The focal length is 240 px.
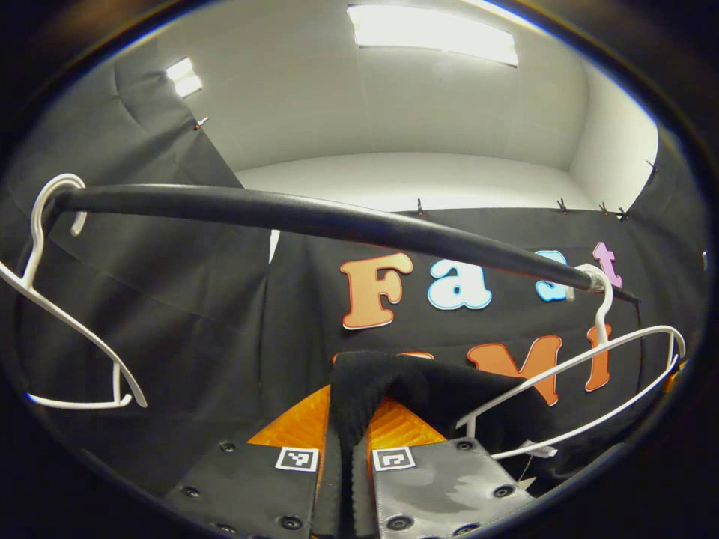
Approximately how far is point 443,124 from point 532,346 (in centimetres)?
210.8

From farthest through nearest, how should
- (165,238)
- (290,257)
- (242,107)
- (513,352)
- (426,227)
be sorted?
1. (242,107)
2. (290,257)
3. (513,352)
4. (165,238)
5. (426,227)

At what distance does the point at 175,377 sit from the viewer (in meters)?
0.414

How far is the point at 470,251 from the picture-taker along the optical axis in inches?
4.19

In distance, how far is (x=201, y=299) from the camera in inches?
23.05

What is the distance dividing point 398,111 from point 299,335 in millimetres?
2051

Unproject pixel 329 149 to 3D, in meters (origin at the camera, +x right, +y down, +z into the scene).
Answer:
(-0.279, -1.326, 2.045)

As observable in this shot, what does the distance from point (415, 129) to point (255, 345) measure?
87.47 inches

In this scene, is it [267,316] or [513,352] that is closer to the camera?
[513,352]

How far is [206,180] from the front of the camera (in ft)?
2.029

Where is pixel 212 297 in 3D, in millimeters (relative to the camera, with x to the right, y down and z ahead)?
(-449, 96, 630)

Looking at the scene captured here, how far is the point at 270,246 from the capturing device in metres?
1.060

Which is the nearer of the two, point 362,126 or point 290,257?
point 290,257

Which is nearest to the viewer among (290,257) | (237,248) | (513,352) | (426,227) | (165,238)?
(426,227)

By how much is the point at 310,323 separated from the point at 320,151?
6.462 ft

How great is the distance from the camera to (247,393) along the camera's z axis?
0.620 meters

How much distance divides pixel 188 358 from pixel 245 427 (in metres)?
0.321

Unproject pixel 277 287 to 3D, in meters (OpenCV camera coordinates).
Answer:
(-0.325, 0.082, 0.909)

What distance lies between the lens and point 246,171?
223.5 centimetres

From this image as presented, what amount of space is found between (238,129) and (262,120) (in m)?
0.267

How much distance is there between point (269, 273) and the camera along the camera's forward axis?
958 millimetres

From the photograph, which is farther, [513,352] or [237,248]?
[237,248]

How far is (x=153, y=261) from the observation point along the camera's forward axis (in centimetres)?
42.7
